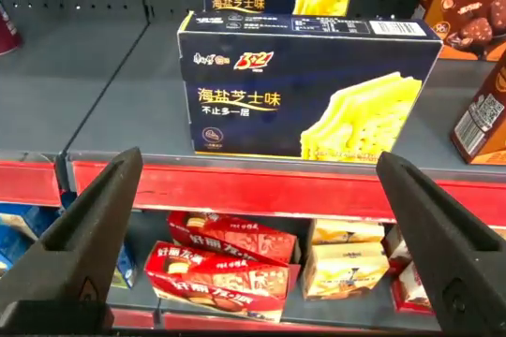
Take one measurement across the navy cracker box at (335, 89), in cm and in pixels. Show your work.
True size ≈ 15.1 cm
Edges: (186, 82), (419, 93)
Size in pixels = sqrt((419 - 186)^2 + (93 - 82)^2) = 233 px
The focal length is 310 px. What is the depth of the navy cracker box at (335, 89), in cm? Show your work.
Depth = focal length * true size / size in pixels = 310 * 15.1 / 233 = 20.1 cm
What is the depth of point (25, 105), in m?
0.301
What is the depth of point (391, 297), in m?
0.554
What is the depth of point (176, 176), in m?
0.249
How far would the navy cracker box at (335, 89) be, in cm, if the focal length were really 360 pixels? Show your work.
Depth = focal length * true size / size in pixels = 360 * 15.1 / 233 = 23.3 cm
